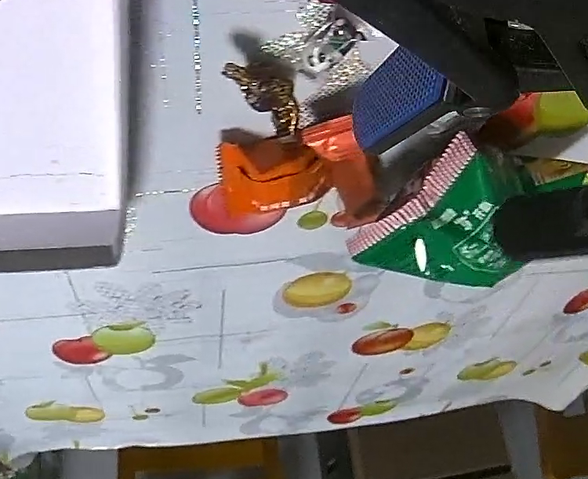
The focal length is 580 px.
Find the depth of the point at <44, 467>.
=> 134.2 cm
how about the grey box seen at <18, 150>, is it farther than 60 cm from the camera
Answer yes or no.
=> no
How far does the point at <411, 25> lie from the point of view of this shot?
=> 7.1 cm
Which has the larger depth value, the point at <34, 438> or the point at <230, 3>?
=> the point at <34, 438>
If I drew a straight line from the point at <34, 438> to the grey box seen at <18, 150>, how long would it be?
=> 49.5 cm
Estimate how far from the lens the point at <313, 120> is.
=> 30.3 cm
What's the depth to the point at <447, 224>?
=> 29.2 cm
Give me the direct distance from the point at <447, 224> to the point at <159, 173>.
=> 15.5 cm
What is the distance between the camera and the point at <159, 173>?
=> 31.3 cm
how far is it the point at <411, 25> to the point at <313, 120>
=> 23.5 cm
